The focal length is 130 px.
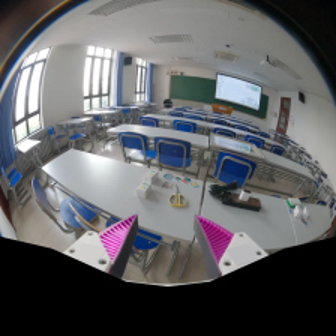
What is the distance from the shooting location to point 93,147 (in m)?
2.811

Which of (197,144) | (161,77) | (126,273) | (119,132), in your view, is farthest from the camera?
(161,77)

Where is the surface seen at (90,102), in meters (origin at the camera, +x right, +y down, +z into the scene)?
(-2.528, -2.113, 3.337)

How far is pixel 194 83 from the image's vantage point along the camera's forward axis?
5623 millimetres

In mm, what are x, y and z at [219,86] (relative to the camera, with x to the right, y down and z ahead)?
(2609, -4114, 5332)

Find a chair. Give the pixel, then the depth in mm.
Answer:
(68, 221), 739 mm

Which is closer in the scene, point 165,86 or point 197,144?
point 197,144

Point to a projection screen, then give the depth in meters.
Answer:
(237, 90), 5.126 meters

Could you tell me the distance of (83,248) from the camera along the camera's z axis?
0.214 ft

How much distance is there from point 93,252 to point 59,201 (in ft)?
6.507

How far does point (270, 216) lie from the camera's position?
1.654 feet

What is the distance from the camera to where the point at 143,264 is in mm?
726

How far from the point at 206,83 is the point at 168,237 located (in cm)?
702.2

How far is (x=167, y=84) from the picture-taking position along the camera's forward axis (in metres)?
6.013

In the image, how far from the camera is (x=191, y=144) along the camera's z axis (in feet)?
4.010

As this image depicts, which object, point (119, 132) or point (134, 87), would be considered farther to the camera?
point (134, 87)

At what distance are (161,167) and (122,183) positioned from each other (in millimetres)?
954

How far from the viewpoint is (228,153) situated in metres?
1.073

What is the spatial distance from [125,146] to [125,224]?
147.6 centimetres

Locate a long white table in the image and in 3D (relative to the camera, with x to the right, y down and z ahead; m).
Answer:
[98,177], at (-0.415, 0.061, 0.701)
